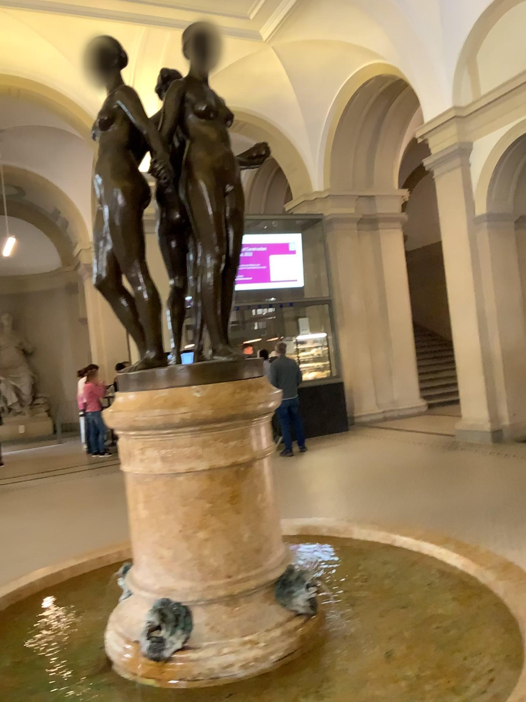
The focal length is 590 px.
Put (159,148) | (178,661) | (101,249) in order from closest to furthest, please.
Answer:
1. (178,661)
2. (159,148)
3. (101,249)

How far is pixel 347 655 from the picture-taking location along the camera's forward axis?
167 cm

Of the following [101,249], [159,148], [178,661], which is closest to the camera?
[178,661]

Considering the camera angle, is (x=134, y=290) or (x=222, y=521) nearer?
(x=222, y=521)

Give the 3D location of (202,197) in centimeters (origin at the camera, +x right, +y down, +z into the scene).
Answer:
(-17, -42, 163)

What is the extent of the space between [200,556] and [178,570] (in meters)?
0.07

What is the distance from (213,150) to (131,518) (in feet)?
3.48

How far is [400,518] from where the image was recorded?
8.23ft

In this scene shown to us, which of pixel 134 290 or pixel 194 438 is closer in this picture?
pixel 194 438

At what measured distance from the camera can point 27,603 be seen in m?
2.23

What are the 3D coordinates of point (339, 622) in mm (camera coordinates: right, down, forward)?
(235, 850, 1820)

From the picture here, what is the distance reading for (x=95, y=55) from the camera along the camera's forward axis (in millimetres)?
1674

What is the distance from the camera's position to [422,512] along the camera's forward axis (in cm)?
269

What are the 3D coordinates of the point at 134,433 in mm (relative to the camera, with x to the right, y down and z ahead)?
(-351, 228, 1584)

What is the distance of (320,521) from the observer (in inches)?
103

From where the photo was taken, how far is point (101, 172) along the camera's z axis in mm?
1631

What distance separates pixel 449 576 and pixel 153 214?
5.00ft

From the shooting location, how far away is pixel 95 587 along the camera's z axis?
2.42 metres

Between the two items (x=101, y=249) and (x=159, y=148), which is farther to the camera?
(x=101, y=249)

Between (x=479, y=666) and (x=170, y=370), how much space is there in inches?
44.6

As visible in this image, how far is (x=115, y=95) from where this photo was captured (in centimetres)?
168

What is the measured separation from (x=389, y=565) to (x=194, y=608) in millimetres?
903

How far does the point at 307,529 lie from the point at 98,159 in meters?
1.75
